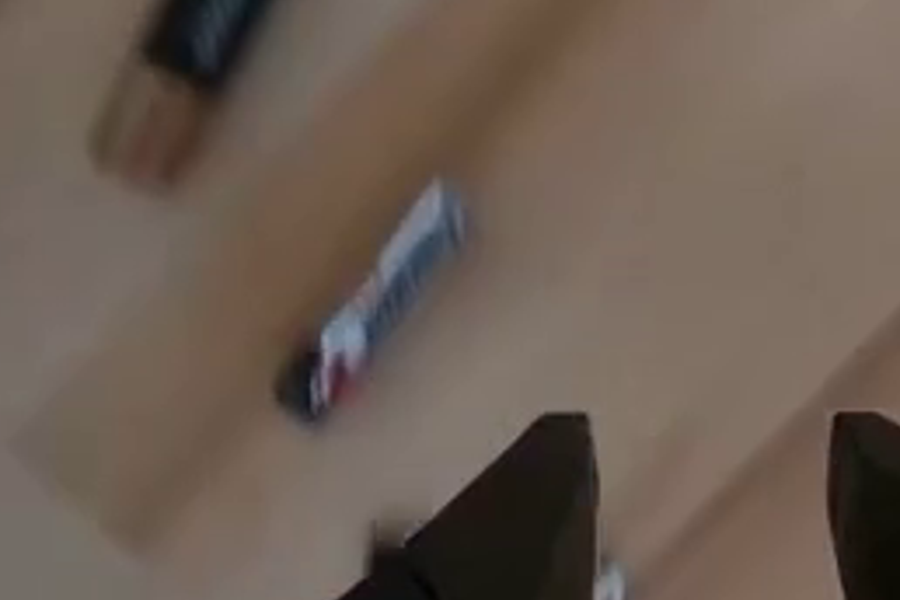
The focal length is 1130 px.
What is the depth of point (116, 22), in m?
0.169
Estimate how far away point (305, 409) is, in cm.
17.6
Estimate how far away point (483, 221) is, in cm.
18.2
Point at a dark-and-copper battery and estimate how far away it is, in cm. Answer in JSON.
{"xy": [186, 64], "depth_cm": 15.9}
